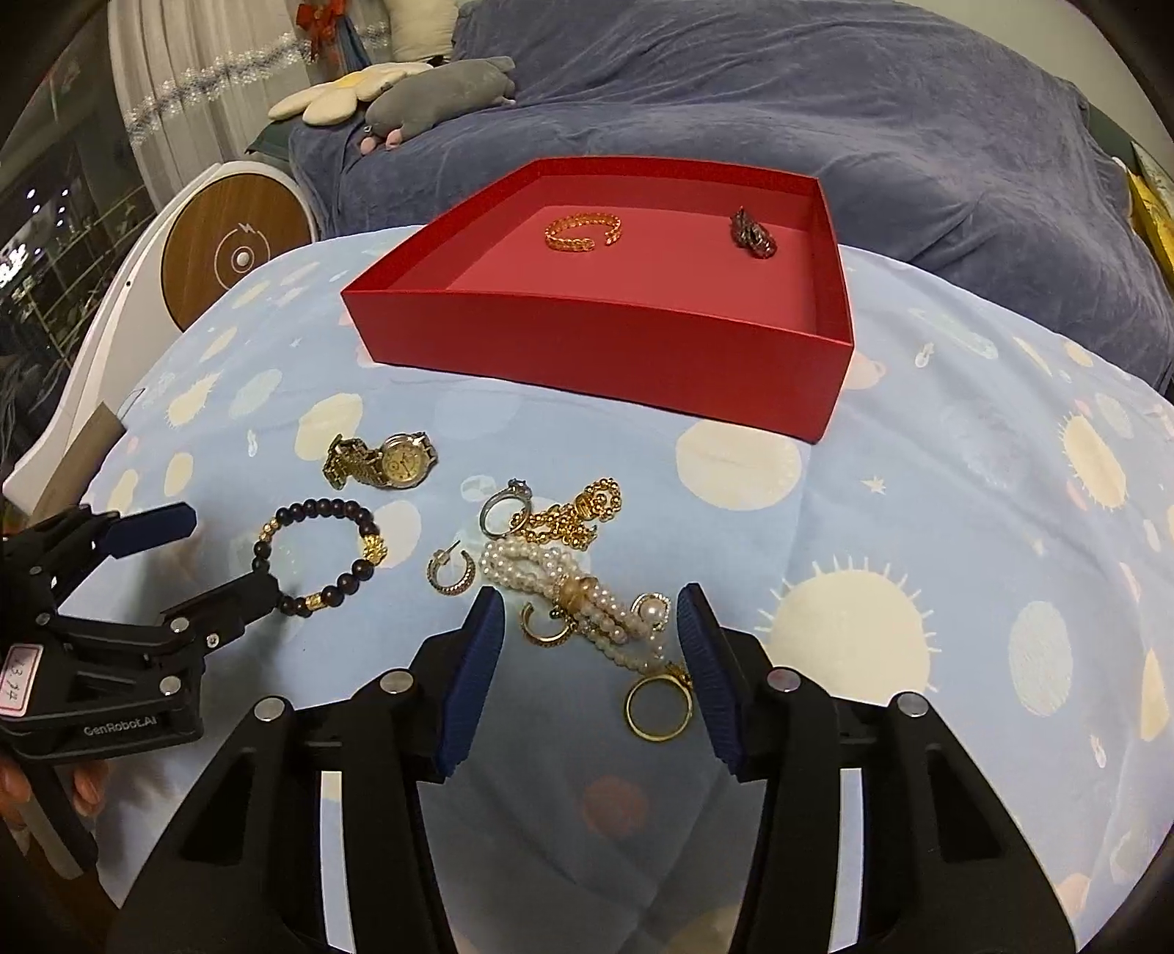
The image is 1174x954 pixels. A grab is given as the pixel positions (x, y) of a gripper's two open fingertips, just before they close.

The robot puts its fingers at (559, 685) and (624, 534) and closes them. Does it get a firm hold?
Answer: Yes

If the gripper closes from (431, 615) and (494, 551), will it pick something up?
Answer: No

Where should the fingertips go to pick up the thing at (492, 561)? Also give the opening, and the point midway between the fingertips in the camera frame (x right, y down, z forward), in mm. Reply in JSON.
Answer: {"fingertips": [[514, 658], [607, 515]], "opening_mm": 58, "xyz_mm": [-8, 35, 143]}

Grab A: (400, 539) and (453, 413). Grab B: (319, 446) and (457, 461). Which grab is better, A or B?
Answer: B

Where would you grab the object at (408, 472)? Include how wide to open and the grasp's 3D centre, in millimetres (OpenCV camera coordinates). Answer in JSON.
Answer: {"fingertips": [[346, 525], [406, 415]], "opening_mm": 62, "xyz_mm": [-92, -4, 183]}

